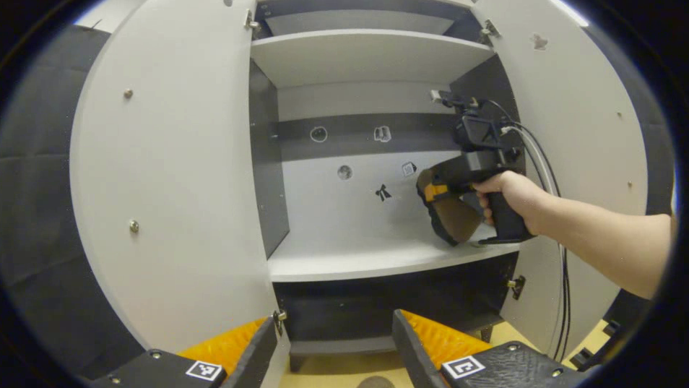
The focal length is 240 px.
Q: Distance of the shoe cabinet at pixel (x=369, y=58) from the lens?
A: 16.0 inches
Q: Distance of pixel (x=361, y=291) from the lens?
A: 22.0 inches
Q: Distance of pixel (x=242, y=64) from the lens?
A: 10.1 inches
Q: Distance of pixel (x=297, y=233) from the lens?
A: 21.8 inches
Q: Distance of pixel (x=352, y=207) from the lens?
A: 21.9 inches
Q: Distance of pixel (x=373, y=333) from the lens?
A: 15.6 inches
